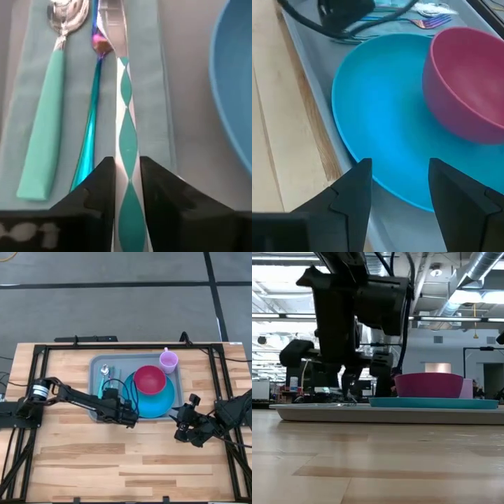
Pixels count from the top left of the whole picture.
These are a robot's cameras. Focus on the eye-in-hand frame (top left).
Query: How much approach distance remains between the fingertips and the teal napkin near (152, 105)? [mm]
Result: 65 millimetres in the pointing direction.
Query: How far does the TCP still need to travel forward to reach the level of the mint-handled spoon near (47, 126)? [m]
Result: I'd say 0.053 metres.
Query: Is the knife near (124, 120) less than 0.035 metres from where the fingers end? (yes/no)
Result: yes
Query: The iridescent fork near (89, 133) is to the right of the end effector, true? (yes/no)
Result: no
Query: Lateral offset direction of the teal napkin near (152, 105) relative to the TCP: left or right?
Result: Going by the photo, right.
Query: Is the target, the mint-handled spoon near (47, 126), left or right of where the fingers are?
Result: Left, I think.
